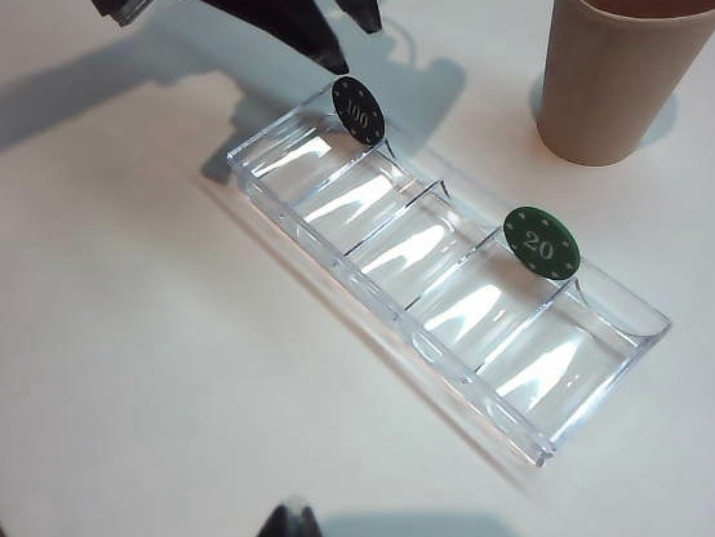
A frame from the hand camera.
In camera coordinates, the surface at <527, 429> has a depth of 0.241 meters.
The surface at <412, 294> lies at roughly 0.278 meters from the camera.
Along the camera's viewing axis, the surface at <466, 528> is 0.223 meters out.
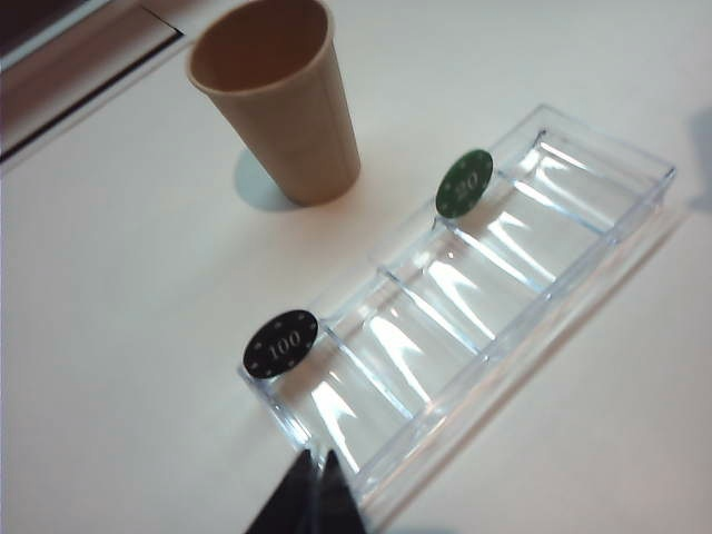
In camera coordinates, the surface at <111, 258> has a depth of 0.316 meters.
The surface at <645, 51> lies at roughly 0.303 meters from the camera.
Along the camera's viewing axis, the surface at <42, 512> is 0.238 meters out.
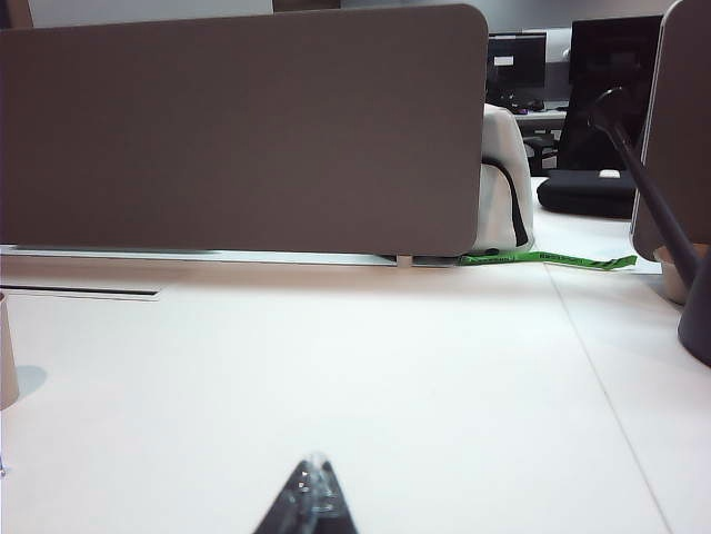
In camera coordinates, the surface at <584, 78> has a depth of 3.086 meters.
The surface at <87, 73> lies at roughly 0.701 meters from the camera.
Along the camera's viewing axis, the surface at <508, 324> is 0.560 meters out.
